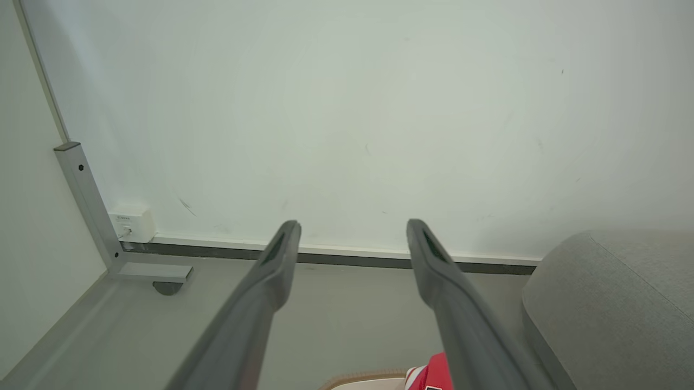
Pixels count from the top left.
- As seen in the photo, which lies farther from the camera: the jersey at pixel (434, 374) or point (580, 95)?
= point (580, 95)
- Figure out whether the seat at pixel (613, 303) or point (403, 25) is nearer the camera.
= seat at pixel (613, 303)
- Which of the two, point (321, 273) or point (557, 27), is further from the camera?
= point (321, 273)
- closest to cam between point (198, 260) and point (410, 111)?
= point (410, 111)
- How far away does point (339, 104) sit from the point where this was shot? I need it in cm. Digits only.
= 59.9
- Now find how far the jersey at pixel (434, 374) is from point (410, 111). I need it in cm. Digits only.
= 52.1
